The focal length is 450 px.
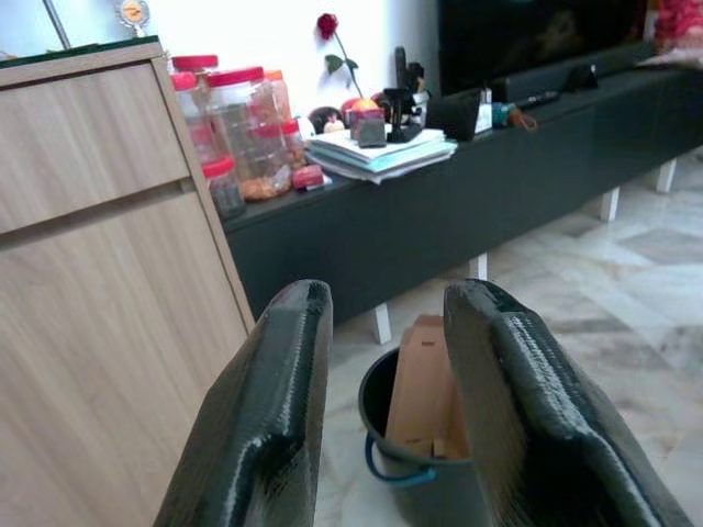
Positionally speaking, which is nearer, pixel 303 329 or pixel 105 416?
pixel 303 329

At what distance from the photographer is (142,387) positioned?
68.4cm

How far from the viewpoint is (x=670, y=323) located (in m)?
1.205

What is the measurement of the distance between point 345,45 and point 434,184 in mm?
529

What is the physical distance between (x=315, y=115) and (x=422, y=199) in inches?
15.91

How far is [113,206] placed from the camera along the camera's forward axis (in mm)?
578

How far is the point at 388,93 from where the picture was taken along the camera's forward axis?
990mm

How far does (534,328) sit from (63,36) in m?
1.165

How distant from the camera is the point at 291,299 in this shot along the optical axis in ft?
0.273

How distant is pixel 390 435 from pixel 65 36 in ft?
3.425

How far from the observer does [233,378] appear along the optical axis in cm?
6.5

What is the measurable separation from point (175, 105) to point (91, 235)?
0.199 meters

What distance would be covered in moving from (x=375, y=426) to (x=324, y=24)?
1033 mm

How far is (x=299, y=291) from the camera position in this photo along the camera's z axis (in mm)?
88

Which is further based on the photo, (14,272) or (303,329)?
(14,272)

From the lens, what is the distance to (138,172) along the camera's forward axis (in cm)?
57.6

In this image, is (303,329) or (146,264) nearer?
(303,329)

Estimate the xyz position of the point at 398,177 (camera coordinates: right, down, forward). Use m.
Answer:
(0.094, -0.183, 0.988)

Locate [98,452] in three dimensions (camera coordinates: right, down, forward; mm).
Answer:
(-401, 302, 686)

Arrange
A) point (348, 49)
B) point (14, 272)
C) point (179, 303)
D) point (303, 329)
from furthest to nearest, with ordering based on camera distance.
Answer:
point (348, 49)
point (179, 303)
point (14, 272)
point (303, 329)

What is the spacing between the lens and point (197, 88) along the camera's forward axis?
0.828 metres

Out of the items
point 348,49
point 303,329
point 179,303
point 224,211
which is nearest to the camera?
point 303,329

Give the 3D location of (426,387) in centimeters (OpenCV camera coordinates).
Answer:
(13.5, 24.4, 84.5)
